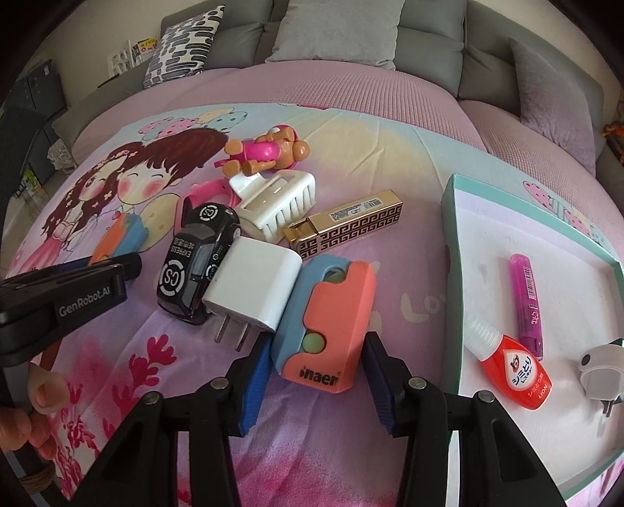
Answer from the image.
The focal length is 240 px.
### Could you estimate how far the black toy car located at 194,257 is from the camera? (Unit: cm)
about 11.4 cm

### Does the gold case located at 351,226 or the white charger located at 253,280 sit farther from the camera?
the gold case

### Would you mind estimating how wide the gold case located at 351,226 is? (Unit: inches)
about 0.9 in

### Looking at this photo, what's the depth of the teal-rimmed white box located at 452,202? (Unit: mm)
about 136 mm

